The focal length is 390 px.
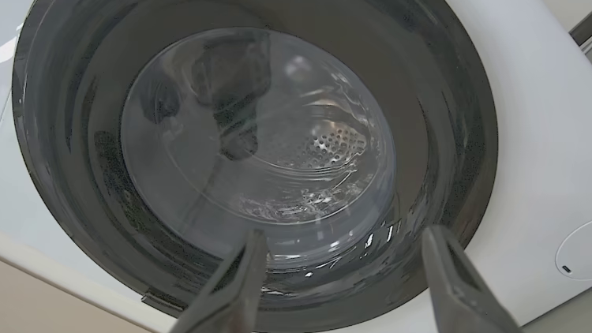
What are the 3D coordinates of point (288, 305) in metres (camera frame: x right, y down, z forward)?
(-0.010, 0.187, 0.513)

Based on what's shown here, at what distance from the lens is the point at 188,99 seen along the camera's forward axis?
0.435 m

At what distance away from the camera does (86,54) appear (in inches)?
14.45

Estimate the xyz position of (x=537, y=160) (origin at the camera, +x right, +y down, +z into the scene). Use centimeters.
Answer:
(25.5, -0.6, 38.0)

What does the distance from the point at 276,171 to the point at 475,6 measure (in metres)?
0.284

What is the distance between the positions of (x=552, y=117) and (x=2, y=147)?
586 mm

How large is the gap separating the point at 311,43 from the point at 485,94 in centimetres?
16.2

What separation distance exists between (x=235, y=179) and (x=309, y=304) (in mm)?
190

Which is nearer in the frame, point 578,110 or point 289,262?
point 578,110

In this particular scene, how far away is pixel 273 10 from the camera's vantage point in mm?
333

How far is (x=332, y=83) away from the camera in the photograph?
40.3 centimetres

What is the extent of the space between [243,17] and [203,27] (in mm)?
41

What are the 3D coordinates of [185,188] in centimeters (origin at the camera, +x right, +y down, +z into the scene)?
(-13.6, 2.9, 49.6)

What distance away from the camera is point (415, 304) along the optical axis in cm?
51.7

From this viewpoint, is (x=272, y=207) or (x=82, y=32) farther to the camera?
(x=272, y=207)

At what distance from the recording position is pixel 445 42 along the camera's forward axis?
30.6 cm

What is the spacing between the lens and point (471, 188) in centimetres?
37.8

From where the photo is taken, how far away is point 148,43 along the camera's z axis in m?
0.372

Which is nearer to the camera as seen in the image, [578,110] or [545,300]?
[578,110]

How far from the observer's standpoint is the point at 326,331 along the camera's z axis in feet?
1.753

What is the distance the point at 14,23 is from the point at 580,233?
2.100 feet
